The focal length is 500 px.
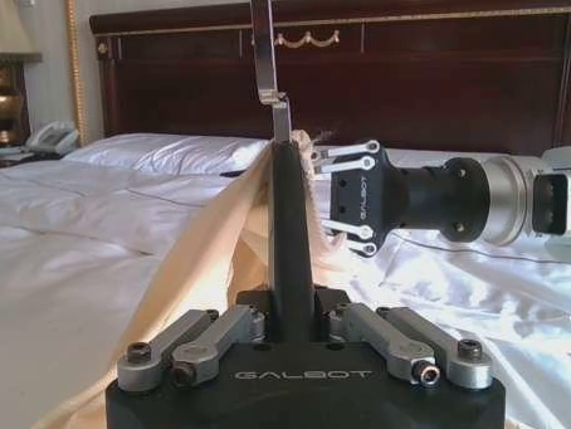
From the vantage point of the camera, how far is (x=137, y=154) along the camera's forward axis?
5.819 feet

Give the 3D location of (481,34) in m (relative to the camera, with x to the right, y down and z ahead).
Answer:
(0.614, -0.567, 1.551)

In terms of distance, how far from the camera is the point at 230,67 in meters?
1.93

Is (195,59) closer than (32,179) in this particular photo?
No

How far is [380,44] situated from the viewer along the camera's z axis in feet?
5.52

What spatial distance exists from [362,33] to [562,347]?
4.401 feet

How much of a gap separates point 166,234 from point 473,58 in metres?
1.17

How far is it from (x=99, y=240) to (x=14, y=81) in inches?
73.14

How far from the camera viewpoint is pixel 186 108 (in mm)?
2067

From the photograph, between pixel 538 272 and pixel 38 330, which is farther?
pixel 538 272

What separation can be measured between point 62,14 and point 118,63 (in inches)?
17.57

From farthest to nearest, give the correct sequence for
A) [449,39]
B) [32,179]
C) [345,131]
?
[345,131]
[449,39]
[32,179]

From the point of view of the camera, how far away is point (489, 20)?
5.023 feet

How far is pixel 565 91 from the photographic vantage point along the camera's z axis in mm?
1507

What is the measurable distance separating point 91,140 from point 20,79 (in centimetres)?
55.2

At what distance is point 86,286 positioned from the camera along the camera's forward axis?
783mm

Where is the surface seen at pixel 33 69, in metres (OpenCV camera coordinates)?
(-1.296, -0.743, 2.434)

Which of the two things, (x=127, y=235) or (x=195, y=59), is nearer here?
(x=127, y=235)

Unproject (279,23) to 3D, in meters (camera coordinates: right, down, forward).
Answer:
(-0.022, -0.723, 1.830)

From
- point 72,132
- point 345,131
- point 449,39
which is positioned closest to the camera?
point 449,39

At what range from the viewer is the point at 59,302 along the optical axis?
73.0cm

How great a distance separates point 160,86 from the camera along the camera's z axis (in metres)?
2.09

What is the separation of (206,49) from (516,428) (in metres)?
1.80
